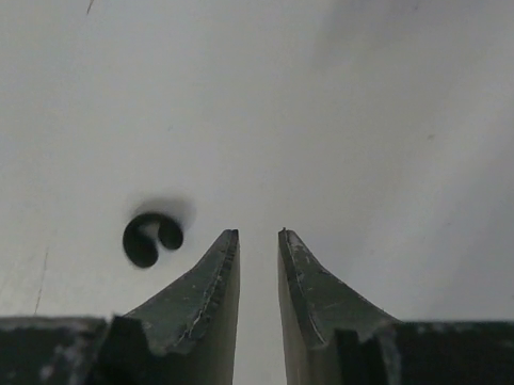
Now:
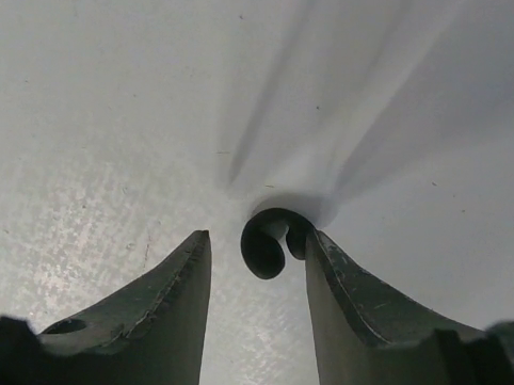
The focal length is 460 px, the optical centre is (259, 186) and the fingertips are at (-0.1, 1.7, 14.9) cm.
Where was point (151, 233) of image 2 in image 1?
[49, 242]
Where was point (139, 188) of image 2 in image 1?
[37, 204]
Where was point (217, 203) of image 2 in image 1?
[103, 211]
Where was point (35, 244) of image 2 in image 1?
out of view
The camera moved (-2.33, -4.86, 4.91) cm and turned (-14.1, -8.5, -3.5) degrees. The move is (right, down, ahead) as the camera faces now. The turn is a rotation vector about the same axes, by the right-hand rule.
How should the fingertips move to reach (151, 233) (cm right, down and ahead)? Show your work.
Match in image 1: (49, 242)
Lens distortion: small
Without the rotation = (49, 242) rotated by (14.1, 8.5, 3.5) degrees = (127, 118)
Disparity in y = 118 − 233 = -115 px
Pixels from centre = 118 − 186 = -68 px
Depth = (focal length × move down − pixels from centre × move ahead) / disparity = (460 × (-4.86) − (-68) × 4.91) / (-115) = (-2235.6 − (-333.88)) / (-115) = -1901.72 / (-115) = 16.5 cm
Right of the camera = (x − centre x) × depth / focal length = (151 − 259) × 16.5 / 460 = -3.9 cm
Down from the camera = (y − centre y) × depth / focal length = (233 − 186) × 16.5 / 460 = 1.7 cm
Offset = (right, down, depth) − fingertips = (-3.9, 1.7, 16.5) − (-0.1, 1.7, 14.9) = (-3.8, 0.0, 1.6) cm
Is that point where the fingertips would close? maybe
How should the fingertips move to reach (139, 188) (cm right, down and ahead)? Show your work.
Match in image 1: (37, 204)
Lens distortion: small
Without the rotation = (37, 204) rotated by (14.1, 8.5, 3.5) degrees = (115, 80)
Disparity in y = 80 − 188 = -108 px
Pixels from centre = 80 − 186 = -106 px
Depth = (focal length × move down − pixels from centre × move ahead) / disparity = (460 × (-4.86) − (-106) × 4.91) / (-108) = (-2235.6 − (-520.46)) / (-108) = -1715.14 / (-108) = 15.9 cm
Right of the camera = (x − centre x) × depth / focal length = (139 − 259) × 15.9 / 460 = -4.1 cm
Down from the camera = (y − centre y) × depth / focal length = (188 − 186) × 15.9 / 460 = 0.1 cm
Offset = (right, down, depth) − fingertips = (-4.1, 0.1, 15.9) − (-0.1, 1.7, 14.9) = (-4.0, -1.6, 1.0) cm
Is that point where the fingertips would close? no
